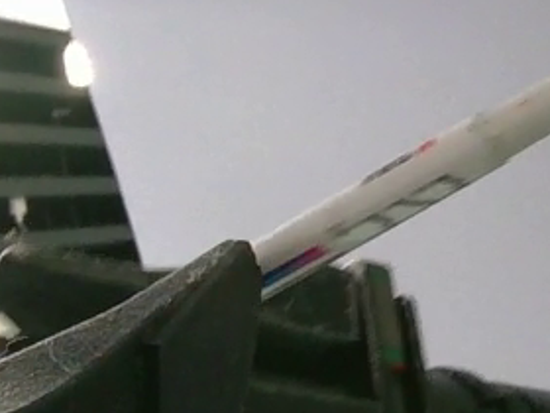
- What distance is the spot at pixel x=59, y=93 from the camera at? Report lengths in cm.
- 293.5 cm
- More than 200 cm between the camera and the spot at pixel x=254, y=176?
- Nope
- Let me check the distance from the spot at pixel x=254, y=176 to the spot at pixel x=165, y=221. Report lengths in cm.
- 13.3 cm
- Tell me the distance from the viewpoint to the spot at pixel x=169, y=18. Report lengths in cm.
- 98.4 cm
- How long would a straight line from the spot at pixel x=169, y=18 to the spot at pixel x=65, y=142 be? Report lengths in cm.
- 199.9 cm
- Along the viewing direction, how far away is the spot at pixel x=165, y=221? Report lengths in cm.
- 102.3 cm
